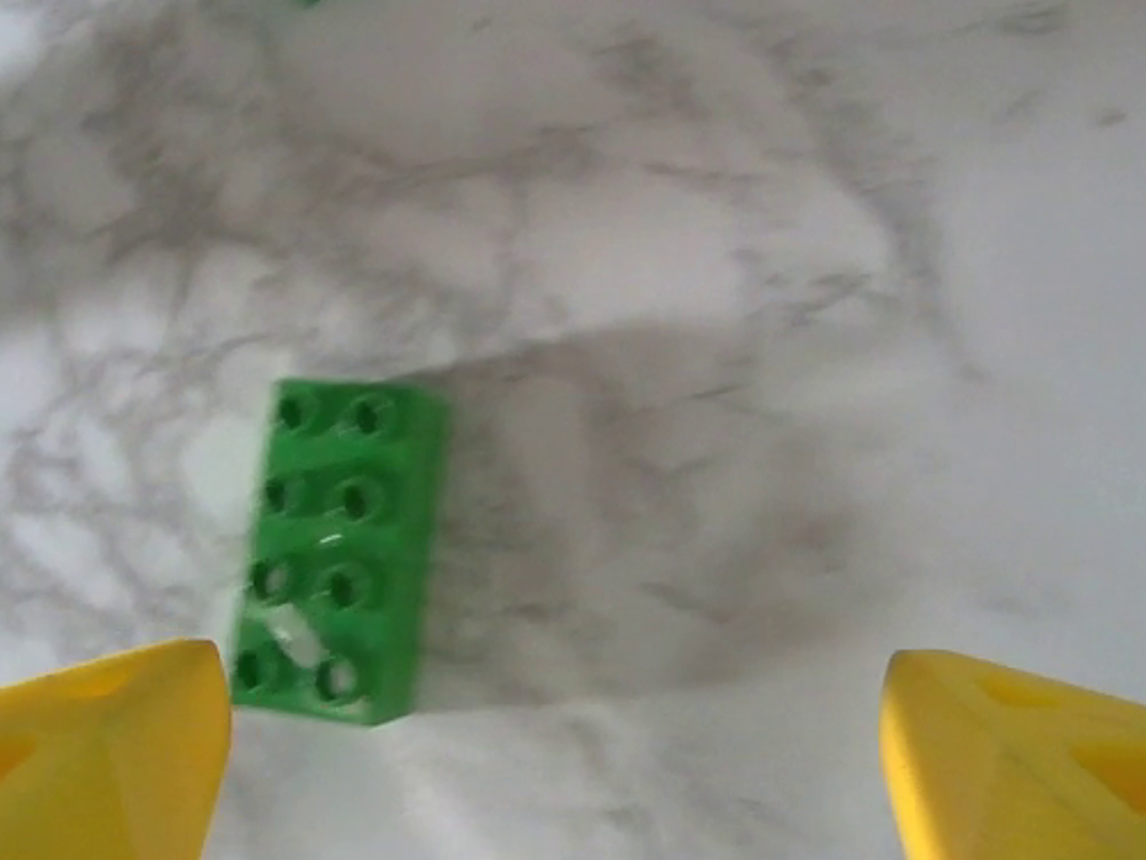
Operator: What is the depth value of the green lego near <353, 454>? In centimetres, please. No need to be exact.
Robot: 17
Operator: How much length does the green lego near <353, 454> have? In centimetres, please. No need to be exact.
Robot: 6
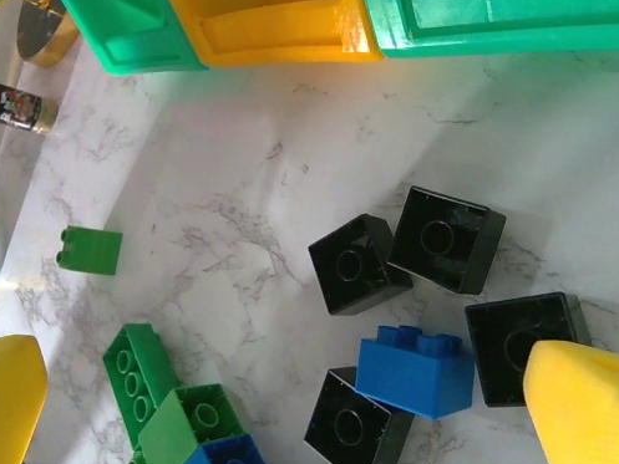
Operator: What is the depth value of the two-stud blue brick near <414, 371>? In centimetres, please. No need to be exact.
Robot: 17
Operator: How much length does the two-stud blue brick near <414, 371> have? In centimetres, please. No need to be exact.
Robot: 4
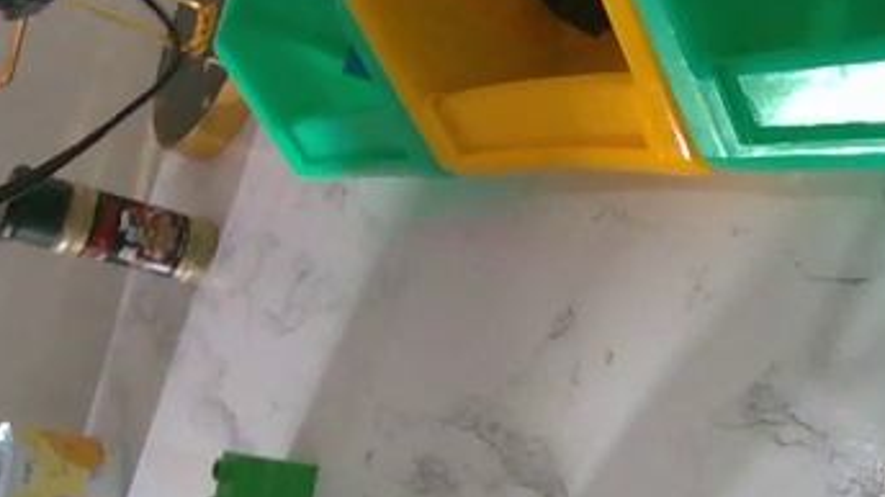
Operator: What is the depth value of the can near <55, 487>? In centimetres, please. No need to be exact.
Robot: 56
